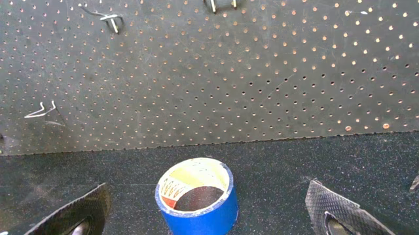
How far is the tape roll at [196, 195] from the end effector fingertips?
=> 21.1 cm.
